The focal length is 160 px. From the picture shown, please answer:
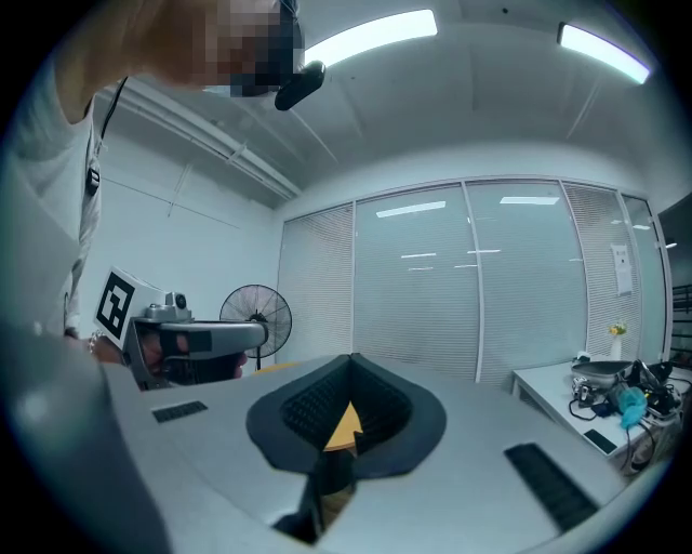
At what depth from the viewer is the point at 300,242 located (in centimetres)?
192.8

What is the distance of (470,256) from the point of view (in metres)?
1.102

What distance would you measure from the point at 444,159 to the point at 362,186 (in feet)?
2.899

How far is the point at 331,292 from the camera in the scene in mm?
1627

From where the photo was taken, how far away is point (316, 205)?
6.235ft

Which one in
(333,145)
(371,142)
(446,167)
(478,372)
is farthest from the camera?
(333,145)

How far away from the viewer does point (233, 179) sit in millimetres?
1695

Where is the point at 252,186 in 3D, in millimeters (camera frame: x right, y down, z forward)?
(-1334, -1256, 1959)

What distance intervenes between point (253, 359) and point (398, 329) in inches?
66.69

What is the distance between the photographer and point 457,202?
3.874 feet

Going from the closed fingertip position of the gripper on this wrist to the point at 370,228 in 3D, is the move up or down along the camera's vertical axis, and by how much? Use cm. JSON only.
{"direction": "up", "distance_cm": 50.4}

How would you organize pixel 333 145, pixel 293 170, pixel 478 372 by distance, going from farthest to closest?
pixel 293 170 > pixel 333 145 > pixel 478 372

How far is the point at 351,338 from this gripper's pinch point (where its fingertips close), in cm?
146.3

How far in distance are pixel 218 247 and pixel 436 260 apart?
2.195 meters

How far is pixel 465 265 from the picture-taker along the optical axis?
43.94 inches

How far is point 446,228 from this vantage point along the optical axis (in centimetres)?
121.4

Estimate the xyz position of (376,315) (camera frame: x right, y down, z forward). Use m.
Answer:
(0.257, 0.345, 1.394)

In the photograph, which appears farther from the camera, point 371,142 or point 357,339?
point 371,142

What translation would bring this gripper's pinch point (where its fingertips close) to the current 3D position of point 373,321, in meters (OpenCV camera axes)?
(0.238, 0.352, 1.293)

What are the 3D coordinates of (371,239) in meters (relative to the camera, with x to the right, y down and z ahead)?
(0.227, -0.340, 1.510)

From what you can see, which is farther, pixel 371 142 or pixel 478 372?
pixel 371 142

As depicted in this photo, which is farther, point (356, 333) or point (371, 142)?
point (371, 142)

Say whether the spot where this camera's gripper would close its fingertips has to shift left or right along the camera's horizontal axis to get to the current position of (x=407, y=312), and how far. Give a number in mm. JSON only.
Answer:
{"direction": "right", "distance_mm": 497}

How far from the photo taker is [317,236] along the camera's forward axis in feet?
5.954

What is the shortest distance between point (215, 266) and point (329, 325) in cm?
139.3

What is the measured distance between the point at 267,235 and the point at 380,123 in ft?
6.989

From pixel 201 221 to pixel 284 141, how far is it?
144.8cm
